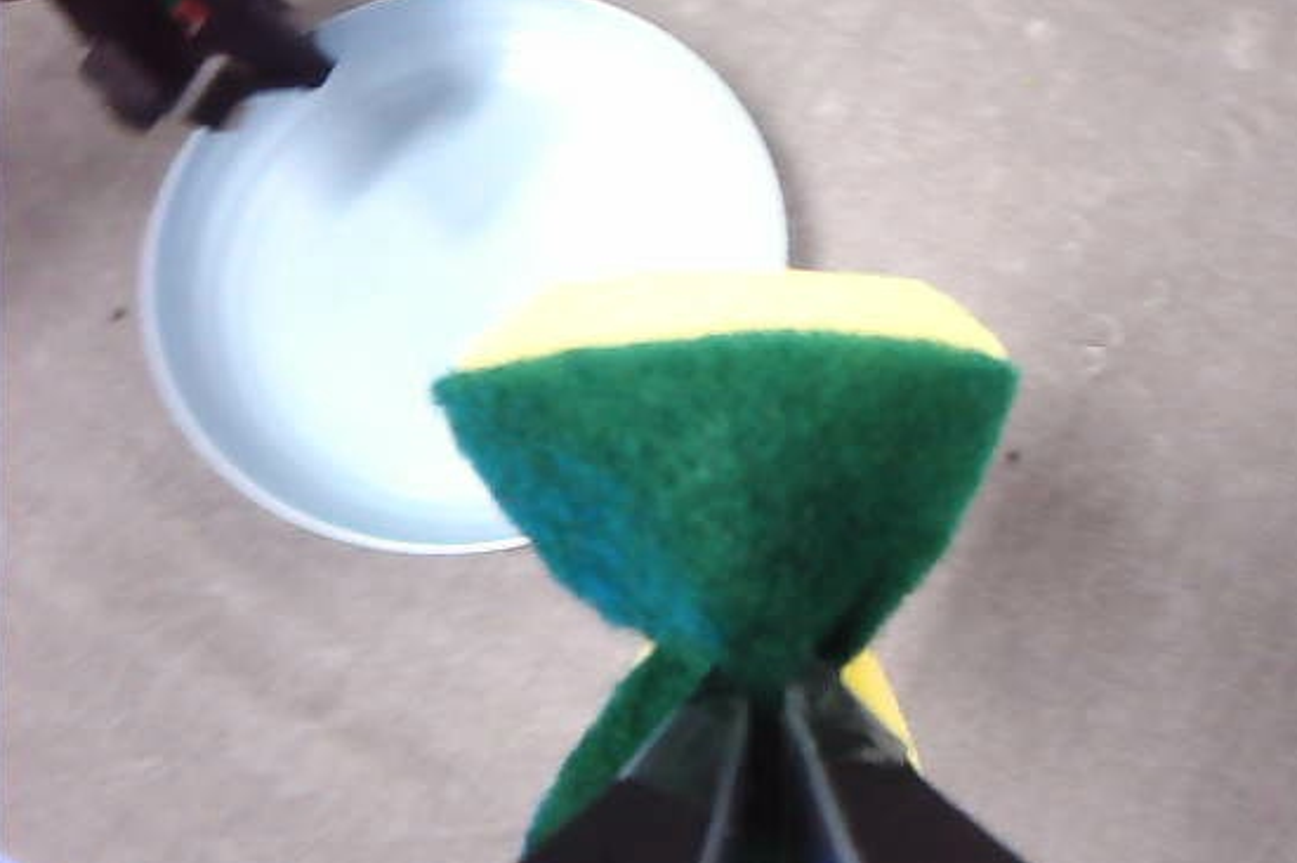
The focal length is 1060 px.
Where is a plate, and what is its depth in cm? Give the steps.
Position in the image: (465, 251)
Edges: (226, 480), (652, 24)
Span in pixels = sqrt((652 - 226)^2 + (480 - 24)^2) = 624 px
Actual span ≈ 20.3 cm
Distance from the camera = focal length * actual span / span in pixels = 1060 * 20.3 / 624 = 34.5 cm
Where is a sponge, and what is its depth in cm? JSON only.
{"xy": [736, 486], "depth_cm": 11.9}
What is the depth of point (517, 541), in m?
0.320
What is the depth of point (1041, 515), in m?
0.344
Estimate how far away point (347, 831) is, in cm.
31.4
